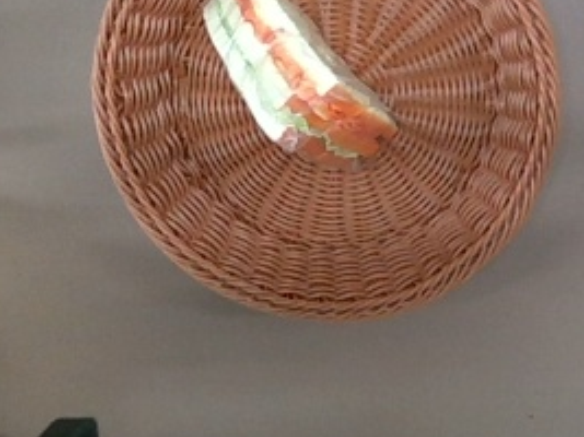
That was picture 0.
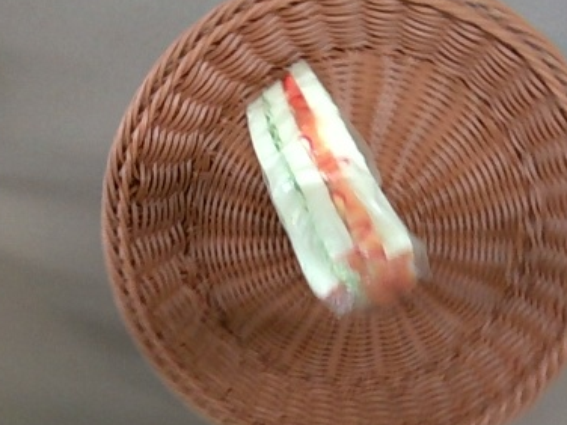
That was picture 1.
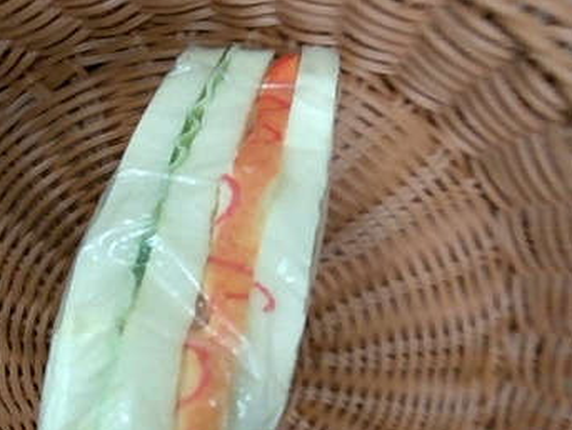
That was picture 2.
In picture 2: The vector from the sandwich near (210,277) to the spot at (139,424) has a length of 3.5 cm.
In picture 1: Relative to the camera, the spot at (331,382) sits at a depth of 38.9 cm.
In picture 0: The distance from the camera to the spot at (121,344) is 66.9 cm.
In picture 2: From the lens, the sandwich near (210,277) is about 13.9 cm away.
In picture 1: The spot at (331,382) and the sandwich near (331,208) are 16.1 cm apart.
